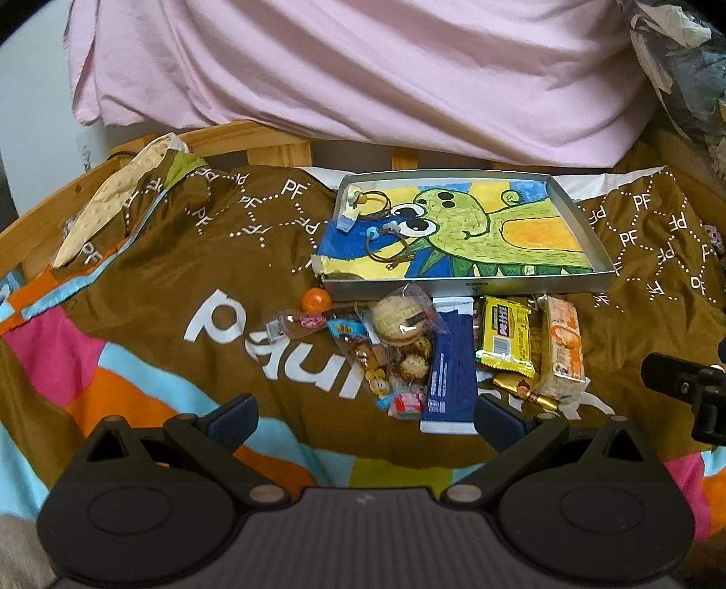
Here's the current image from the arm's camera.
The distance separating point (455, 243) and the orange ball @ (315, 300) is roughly 200 millimeters.
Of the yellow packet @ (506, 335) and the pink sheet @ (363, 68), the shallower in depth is the yellow packet.
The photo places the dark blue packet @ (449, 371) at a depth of 273 millimeters.
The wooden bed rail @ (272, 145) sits 520 millimeters from the camera.
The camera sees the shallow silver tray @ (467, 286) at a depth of 347 millimeters.
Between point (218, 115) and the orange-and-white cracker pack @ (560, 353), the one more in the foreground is the orange-and-white cracker pack @ (560, 353).
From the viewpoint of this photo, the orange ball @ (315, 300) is 358 millimeters away.
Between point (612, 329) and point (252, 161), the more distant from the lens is point (252, 161).
